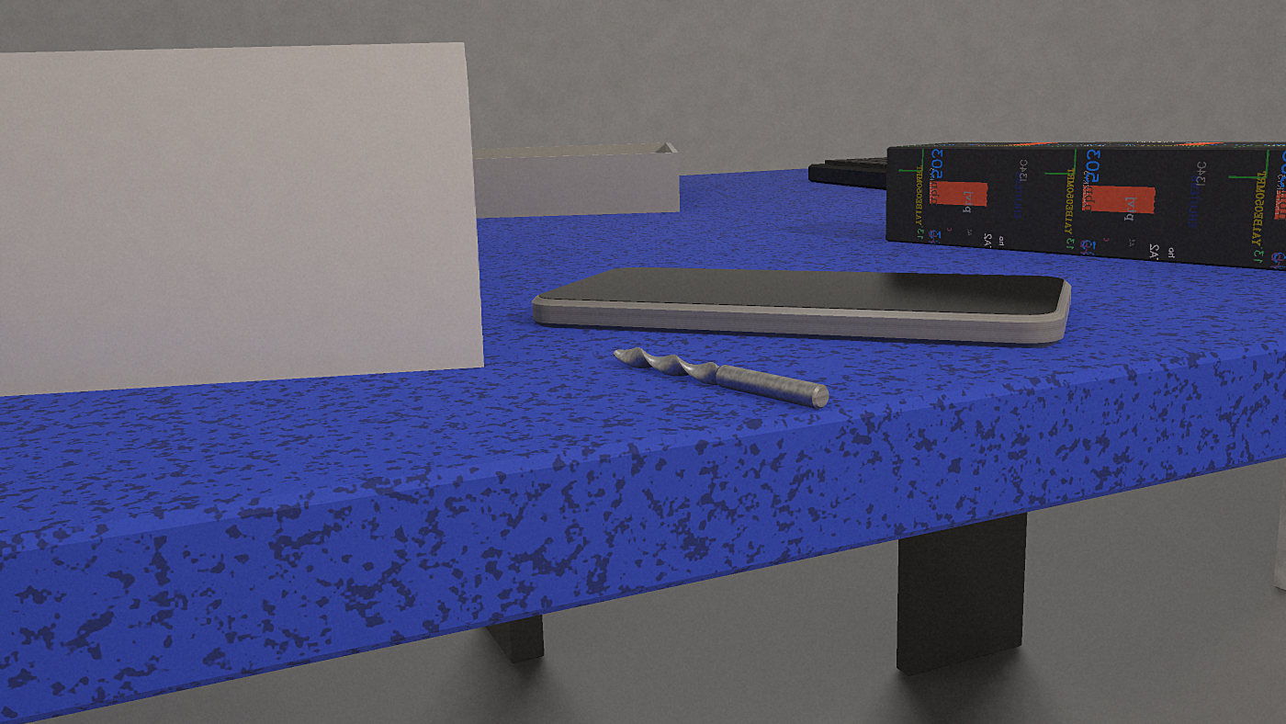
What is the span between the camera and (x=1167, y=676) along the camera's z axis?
2.006 meters

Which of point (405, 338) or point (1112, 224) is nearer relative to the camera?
point (405, 338)

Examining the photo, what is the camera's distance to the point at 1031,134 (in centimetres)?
386.5

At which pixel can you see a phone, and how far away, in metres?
(817,305), 0.298 metres

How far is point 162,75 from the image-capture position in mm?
253

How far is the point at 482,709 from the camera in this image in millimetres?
1968

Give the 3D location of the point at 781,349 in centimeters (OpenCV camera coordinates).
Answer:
(3.4, -0.3, 28.5)

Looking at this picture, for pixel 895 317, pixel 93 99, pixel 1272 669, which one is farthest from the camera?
pixel 1272 669

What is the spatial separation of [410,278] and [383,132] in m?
0.034

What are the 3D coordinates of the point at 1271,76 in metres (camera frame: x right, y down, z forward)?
(2.095, -0.950, 3.850)

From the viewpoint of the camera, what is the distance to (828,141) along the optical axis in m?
3.849

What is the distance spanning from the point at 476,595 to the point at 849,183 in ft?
2.264

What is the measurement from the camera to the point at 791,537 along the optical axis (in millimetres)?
227

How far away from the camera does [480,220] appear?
669 millimetres

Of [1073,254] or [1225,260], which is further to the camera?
[1073,254]

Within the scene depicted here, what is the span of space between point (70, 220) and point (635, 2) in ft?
12.006

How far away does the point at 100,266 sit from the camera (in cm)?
25.9

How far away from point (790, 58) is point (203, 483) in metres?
3.776
